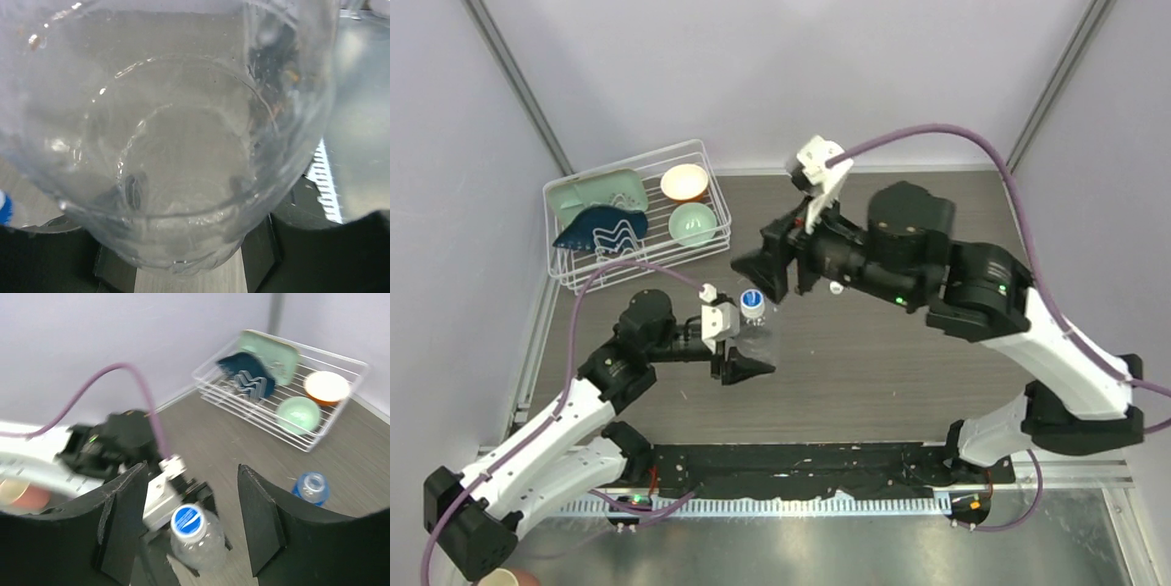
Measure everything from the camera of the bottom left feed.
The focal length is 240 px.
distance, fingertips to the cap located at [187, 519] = 0.081 metres.
